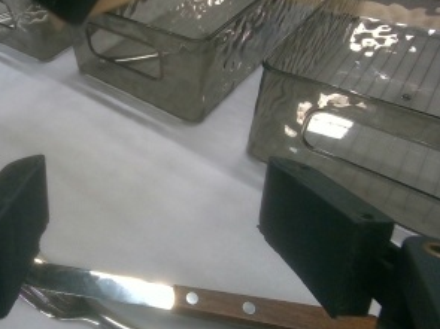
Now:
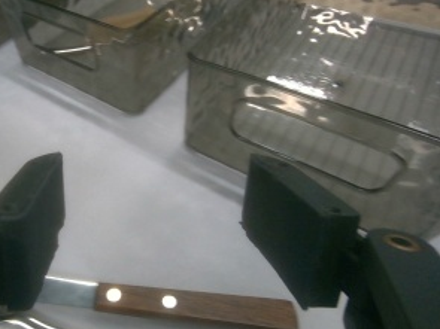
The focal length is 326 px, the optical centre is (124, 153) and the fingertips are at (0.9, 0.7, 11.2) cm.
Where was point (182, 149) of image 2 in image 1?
[245, 158]
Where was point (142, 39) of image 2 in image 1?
[210, 49]
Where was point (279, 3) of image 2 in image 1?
[339, 17]
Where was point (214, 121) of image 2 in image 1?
[284, 131]
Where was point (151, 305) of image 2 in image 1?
[230, 311]
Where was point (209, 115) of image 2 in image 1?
[279, 125]
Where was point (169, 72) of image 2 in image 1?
[229, 82]
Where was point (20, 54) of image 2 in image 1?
[77, 63]
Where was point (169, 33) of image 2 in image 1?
[233, 44]
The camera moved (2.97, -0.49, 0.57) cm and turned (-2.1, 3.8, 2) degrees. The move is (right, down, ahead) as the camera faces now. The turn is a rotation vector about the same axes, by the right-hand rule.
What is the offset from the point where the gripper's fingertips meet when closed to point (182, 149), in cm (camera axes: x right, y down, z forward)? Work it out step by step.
In image 1: (245, 158)
Lens distortion: small
Without the rotation = (245, 158) rotated by (2.1, -3.8, -2) degrees = (221, 142)
Shift in x = 221 - 182 = 39 px
Pixels from centre = 221 - 124 = 97 px
Depth = (focal length * move right - pixels from centre * move ahead) / shift = (326 * 2.97 - 97 * 0.57) / 39 = (968.22 - 55.29) / 39 = 912.93 / 39 = 23.4 cm
Right of the camera = (x - centre x) * depth / focal length = (182 - 124) * 23.4 / 326 = 4.2 cm
Down from the camera = (y - centre y) * depth / focal length = (149 - 153) * 23.4 / 326 = -0.3 cm
Offset = (right, down, depth) - fingertips = (4.2, -0.3, 23.4) - (0.9, 0.7, 11.2) = (3.3, -1.0, 12.2) cm
Between the fingers? no
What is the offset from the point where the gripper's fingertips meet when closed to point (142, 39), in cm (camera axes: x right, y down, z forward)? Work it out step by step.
In image 1: (210, 49)
Lens distortion: small
Without the rotation = (210, 49) rotated by (2.1, -3.8, -2) degrees = (184, 35)
Shift in x = 184 - 142 = 42 px
Pixels from centre = 184 - 124 = 60 px
Depth = (focal length * move right - pixels from centre * move ahead) / shift = (326 * 2.97 - 60 * 0.57) / 42 = (968.22 - 34.2) / 42 = 934.02 / 42 = 22.2 cm
Right of the camera = (x - centre x) * depth / focal length = (142 - 124) * 22.2 / 326 = 1.2 cm
Down from the camera = (y - centre y) * depth / focal length = (39 - 153) * 22.2 / 326 = -7.8 cm
Offset = (right, down, depth) - fingertips = (1.2, -7.8, 22.2) - (0.9, 0.7, 11.2) = (0.3, -8.5, 11.0) cm
Between the fingers? no
